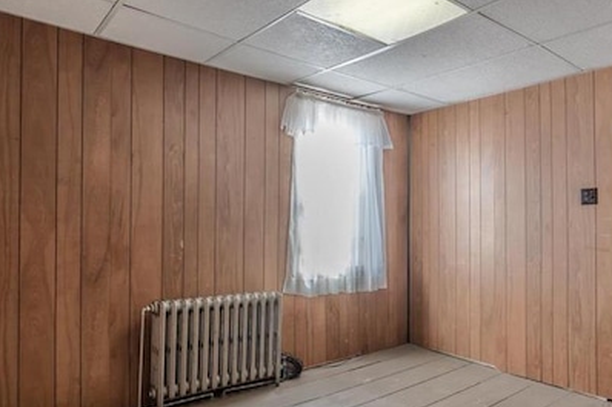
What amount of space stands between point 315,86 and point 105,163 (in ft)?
5.49

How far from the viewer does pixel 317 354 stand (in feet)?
12.7

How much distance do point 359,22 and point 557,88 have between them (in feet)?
5.55

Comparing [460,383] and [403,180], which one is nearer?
[460,383]

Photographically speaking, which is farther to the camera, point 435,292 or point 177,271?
point 435,292

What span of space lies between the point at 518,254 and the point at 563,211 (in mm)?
496

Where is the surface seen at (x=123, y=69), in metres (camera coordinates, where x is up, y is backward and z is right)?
(0.82, -3.20, -1.11)

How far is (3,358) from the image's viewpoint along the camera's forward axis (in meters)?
2.73

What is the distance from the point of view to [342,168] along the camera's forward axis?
4037 mm

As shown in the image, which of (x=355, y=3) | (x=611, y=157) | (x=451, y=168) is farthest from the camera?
(x=451, y=168)

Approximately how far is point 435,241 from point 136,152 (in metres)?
2.62

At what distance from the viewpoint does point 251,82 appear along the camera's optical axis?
12.1 ft

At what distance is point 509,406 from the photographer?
9.16ft

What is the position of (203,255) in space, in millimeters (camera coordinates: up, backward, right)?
(-386, -3410, -707)

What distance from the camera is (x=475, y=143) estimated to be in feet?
12.7

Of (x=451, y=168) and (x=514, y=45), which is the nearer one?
(x=514, y=45)

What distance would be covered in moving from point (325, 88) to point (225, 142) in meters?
0.95

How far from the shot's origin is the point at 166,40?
10.1 feet

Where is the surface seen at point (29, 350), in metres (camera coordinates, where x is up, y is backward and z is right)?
(-0.85, -2.80, -1.53)

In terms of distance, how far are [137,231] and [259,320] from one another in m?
1.02

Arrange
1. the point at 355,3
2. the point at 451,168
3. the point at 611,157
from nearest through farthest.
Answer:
the point at 355,3
the point at 611,157
the point at 451,168

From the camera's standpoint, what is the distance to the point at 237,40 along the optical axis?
2.99 metres

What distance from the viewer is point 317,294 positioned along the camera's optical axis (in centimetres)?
384
